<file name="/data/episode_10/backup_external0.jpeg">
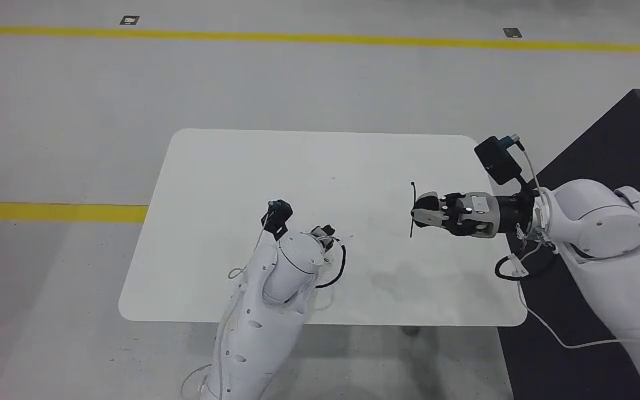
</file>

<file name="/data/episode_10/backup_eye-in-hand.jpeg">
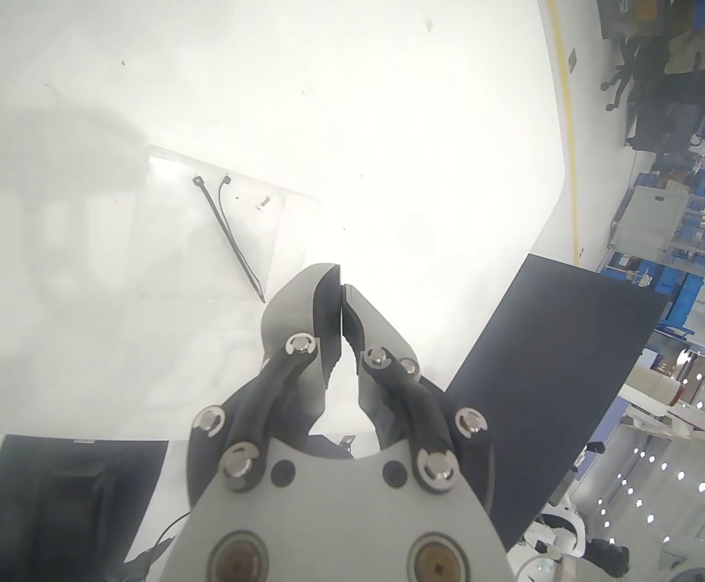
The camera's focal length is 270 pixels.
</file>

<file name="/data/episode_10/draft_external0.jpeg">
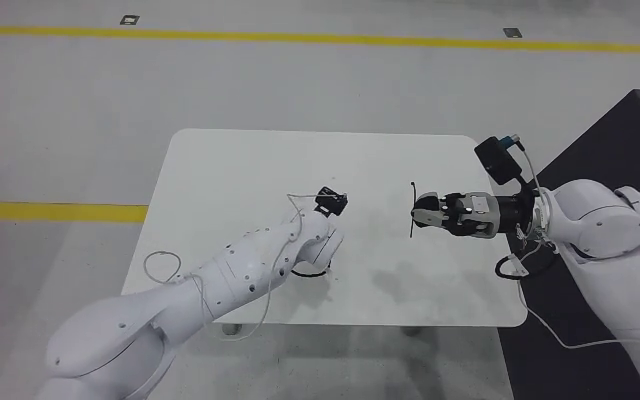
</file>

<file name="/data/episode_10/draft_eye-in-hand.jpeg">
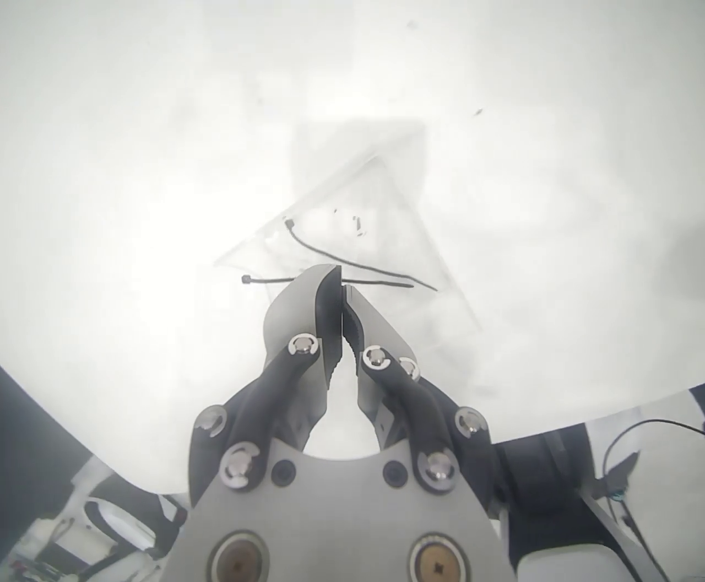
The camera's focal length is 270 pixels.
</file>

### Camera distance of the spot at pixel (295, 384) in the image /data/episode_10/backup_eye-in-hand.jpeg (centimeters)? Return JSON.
{"value_cm": 8.3}

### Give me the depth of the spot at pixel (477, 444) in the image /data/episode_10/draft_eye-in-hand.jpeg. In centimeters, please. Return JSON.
{"value_cm": 6.7}

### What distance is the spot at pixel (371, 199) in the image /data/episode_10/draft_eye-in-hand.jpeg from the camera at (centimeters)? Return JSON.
{"value_cm": 14.2}

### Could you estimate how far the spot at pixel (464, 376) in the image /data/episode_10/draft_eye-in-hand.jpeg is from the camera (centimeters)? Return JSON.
{"value_cm": 18.4}

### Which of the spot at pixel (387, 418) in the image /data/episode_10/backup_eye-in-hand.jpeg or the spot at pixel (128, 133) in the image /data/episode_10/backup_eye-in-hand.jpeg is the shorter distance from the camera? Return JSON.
{"value": "spot at pixel (387, 418) in the image /data/episode_10/backup_eye-in-hand.jpeg"}

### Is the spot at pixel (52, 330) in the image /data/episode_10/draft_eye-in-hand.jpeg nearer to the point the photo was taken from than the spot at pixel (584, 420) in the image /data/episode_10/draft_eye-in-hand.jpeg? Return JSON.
{"value": false}

